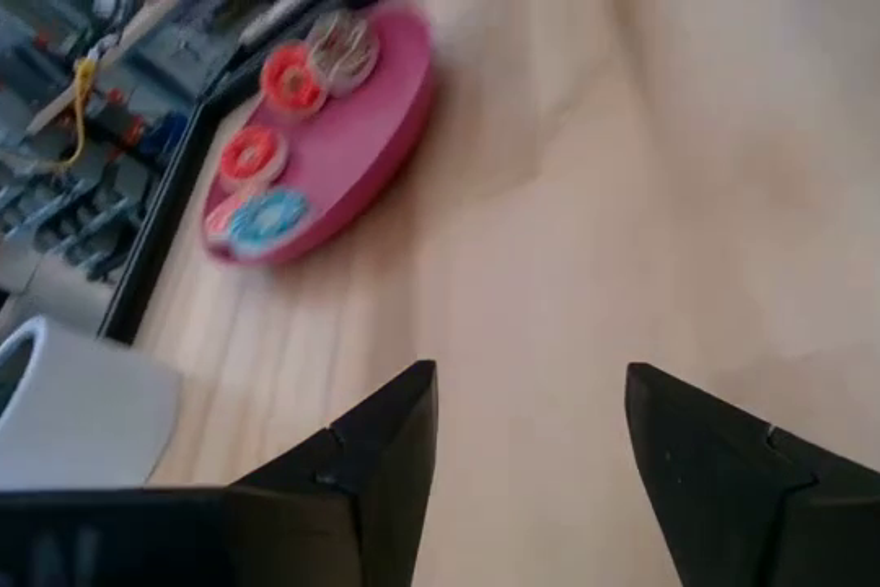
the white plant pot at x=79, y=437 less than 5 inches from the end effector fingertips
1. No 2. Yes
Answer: 1
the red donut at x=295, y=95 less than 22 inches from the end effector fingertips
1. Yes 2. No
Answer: 1
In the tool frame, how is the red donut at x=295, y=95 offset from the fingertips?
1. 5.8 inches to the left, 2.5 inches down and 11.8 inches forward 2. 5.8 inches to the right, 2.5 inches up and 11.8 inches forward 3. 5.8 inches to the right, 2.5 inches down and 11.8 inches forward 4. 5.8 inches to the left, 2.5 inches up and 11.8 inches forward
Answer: 4
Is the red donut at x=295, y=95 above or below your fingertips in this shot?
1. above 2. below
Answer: 1
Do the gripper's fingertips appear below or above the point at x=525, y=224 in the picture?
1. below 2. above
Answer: 1
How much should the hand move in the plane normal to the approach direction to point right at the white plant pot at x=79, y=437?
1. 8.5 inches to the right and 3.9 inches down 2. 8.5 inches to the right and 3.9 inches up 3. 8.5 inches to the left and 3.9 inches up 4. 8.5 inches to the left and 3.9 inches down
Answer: 4
